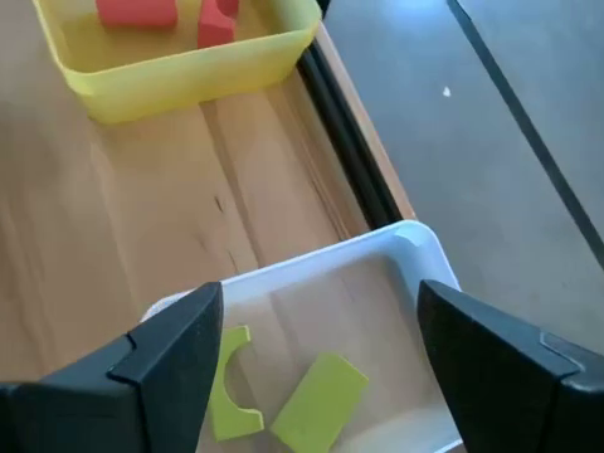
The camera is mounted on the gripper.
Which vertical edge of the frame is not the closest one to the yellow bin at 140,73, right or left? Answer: right
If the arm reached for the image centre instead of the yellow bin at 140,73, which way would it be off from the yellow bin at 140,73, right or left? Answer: right
